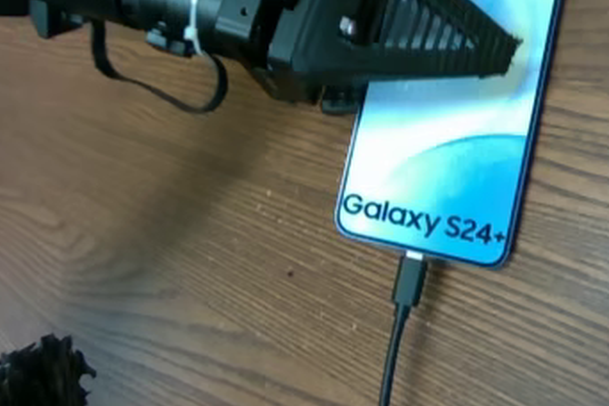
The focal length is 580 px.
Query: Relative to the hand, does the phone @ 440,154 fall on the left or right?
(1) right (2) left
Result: (1) right
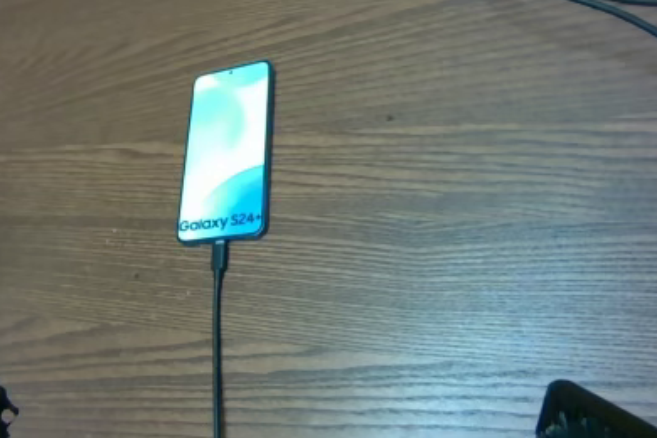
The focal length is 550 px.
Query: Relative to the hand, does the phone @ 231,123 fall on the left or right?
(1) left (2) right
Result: (1) left
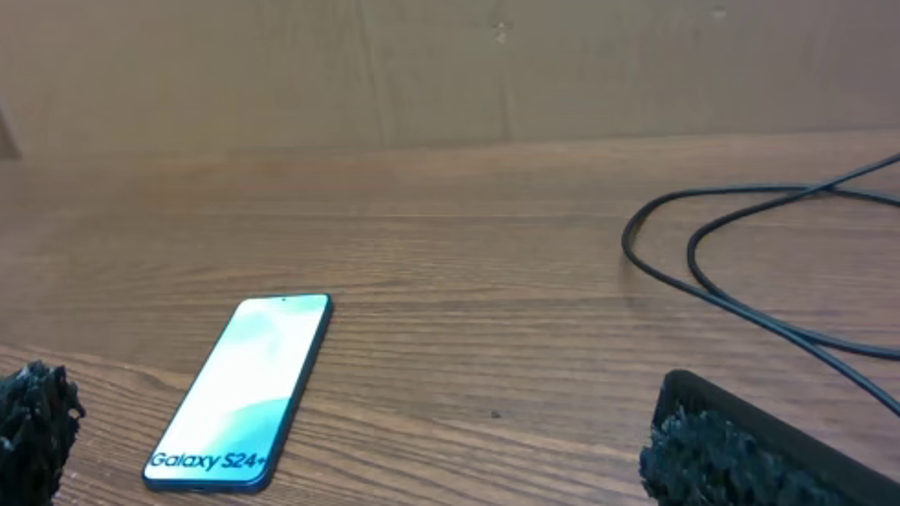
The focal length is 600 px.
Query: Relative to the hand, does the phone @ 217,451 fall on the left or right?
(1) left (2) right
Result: (1) left
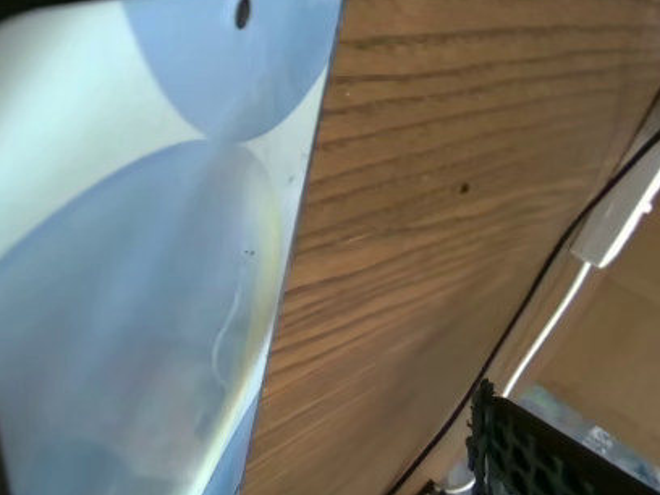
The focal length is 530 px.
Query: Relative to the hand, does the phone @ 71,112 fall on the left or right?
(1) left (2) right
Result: (1) left
